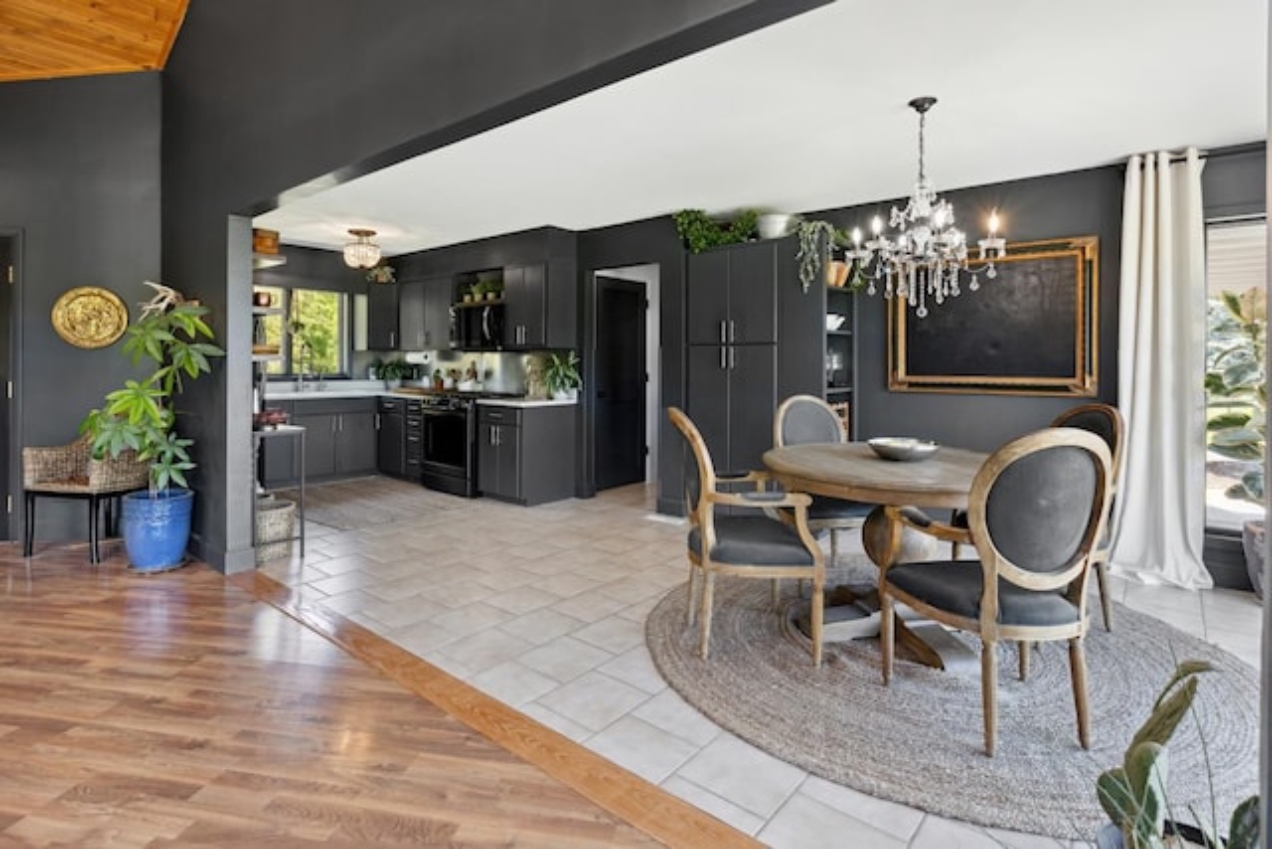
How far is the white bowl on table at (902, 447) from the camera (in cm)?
305.3
